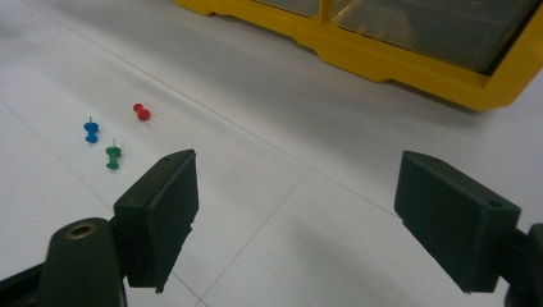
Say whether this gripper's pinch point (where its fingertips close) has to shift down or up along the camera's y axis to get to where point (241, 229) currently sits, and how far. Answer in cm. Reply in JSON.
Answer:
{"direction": "down", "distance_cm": 3.5}

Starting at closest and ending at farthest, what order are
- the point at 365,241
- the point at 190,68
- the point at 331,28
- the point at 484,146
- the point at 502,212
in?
the point at 502,212, the point at 365,241, the point at 484,146, the point at 331,28, the point at 190,68

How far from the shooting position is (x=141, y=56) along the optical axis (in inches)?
10.07

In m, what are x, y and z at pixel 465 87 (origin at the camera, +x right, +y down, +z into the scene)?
(0.121, -0.041, 0.171)

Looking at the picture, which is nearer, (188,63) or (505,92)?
(505,92)

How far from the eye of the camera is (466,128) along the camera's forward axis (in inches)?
7.18

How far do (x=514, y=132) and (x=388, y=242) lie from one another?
0.119 meters

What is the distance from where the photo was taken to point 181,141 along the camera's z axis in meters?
0.191

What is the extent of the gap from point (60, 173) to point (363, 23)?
0.233 metres

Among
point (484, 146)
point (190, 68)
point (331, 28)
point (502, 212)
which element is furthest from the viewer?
point (190, 68)

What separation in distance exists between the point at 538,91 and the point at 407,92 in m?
0.091

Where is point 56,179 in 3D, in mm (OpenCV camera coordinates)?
(-138, 17, 178)

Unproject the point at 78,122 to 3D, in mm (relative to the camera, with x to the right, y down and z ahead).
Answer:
(-145, -23, 209)

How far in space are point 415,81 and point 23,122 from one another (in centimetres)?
29.0

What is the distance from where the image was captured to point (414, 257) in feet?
0.449

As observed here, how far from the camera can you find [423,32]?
0.598 feet

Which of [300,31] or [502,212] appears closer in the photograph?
[502,212]

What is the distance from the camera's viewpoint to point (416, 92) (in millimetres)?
204

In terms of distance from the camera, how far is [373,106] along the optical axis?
199mm

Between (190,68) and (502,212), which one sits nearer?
(502,212)

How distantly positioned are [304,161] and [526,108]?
16.0 centimetres

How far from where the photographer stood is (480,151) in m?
0.171

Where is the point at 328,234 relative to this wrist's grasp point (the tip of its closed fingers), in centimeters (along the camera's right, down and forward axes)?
(2.1, 3.6, 3.4)

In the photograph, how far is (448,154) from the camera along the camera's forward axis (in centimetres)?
17.2

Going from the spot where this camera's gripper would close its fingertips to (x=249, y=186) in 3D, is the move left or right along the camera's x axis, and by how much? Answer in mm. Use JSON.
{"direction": "left", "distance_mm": 22}

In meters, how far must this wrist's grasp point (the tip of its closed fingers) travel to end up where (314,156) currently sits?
0.067

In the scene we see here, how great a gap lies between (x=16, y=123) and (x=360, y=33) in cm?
27.0
